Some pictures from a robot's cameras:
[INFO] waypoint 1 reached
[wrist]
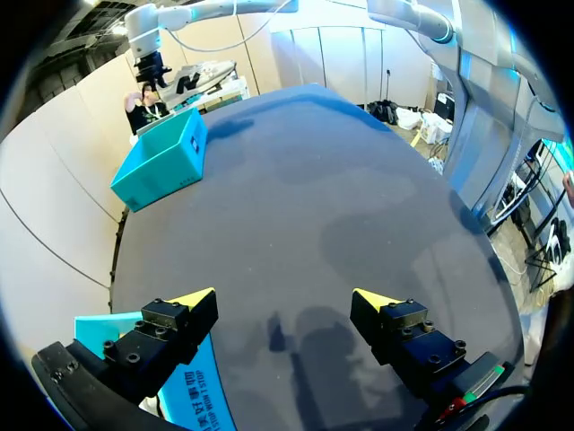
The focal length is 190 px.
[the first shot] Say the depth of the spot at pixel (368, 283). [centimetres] About 28.3 cm.
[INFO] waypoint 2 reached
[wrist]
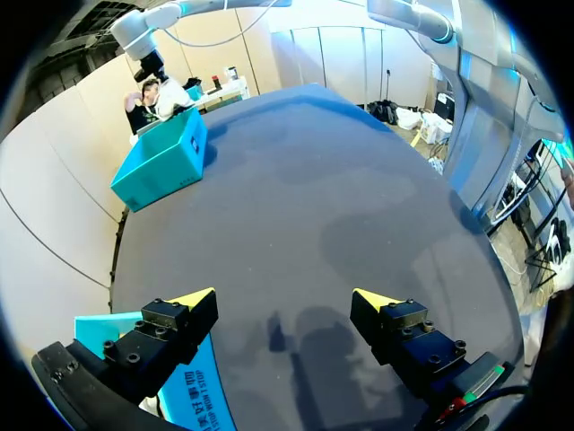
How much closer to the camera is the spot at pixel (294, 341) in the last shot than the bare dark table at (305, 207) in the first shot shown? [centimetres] 14.6 cm.
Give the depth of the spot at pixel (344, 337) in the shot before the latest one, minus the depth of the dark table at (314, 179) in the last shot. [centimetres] -19.7 cm.
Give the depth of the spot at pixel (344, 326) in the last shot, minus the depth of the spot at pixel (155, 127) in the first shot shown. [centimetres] -36.6 cm.
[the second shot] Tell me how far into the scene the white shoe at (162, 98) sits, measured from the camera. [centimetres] About 37.0 cm.
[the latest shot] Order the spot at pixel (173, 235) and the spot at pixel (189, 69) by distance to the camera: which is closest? The spot at pixel (173, 235).
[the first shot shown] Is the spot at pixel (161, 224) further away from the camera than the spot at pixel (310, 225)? Yes.
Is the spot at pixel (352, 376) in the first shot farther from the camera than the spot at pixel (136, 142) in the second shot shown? No.
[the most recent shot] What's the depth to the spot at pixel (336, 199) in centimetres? About 39.3 cm.
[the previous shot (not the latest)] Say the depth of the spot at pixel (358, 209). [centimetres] About 36.9 cm.
